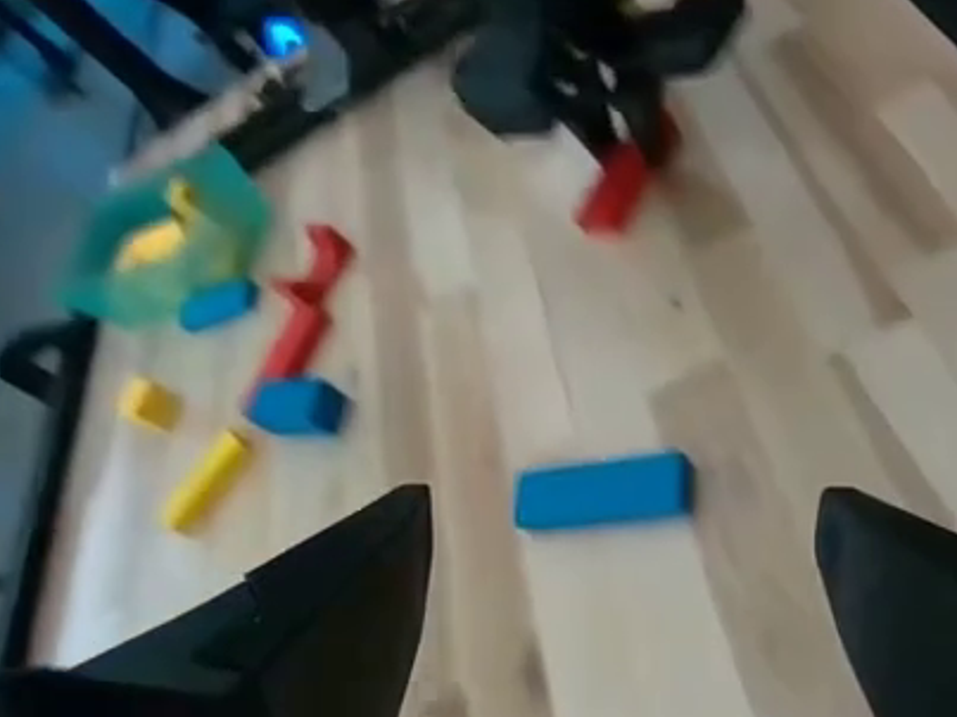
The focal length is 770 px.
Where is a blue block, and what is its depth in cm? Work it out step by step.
Position in the image: (623, 490)
Endpoints: (600, 463), (606, 519)
Size in pixels = √((606 − 600)² + (519 − 463)²) = 56 px
Real size ≈ 2.9 cm
Distance from the camera = focal length × real size ÷ size in pixels = 770 × 2.9 ÷ 56 = 39.9 cm
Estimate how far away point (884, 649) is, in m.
0.088
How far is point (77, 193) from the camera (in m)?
3.229
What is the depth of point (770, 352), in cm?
38.8
